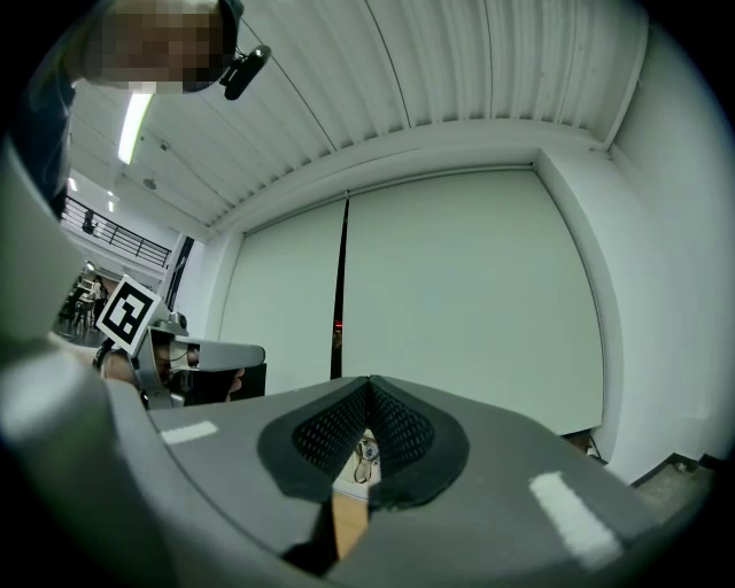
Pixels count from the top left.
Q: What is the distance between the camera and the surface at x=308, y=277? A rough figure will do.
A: That's 1.4 m.
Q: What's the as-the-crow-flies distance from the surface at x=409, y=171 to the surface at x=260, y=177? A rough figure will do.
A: Close to 1.7 m.
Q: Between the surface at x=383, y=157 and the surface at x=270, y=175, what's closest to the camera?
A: That's the surface at x=383, y=157.
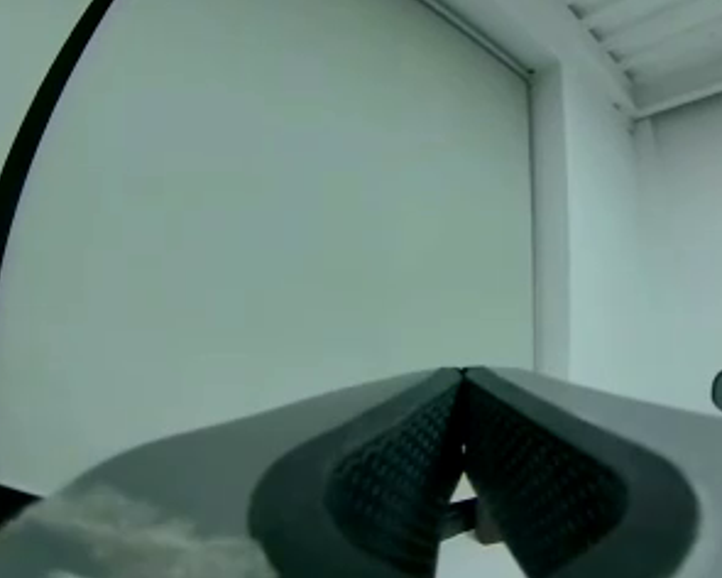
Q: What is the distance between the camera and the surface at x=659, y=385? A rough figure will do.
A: That's 1.7 m.
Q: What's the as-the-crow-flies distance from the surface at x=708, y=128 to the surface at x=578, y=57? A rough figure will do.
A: Close to 1.1 m.
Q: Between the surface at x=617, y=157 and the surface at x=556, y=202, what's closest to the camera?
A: That's the surface at x=556, y=202.
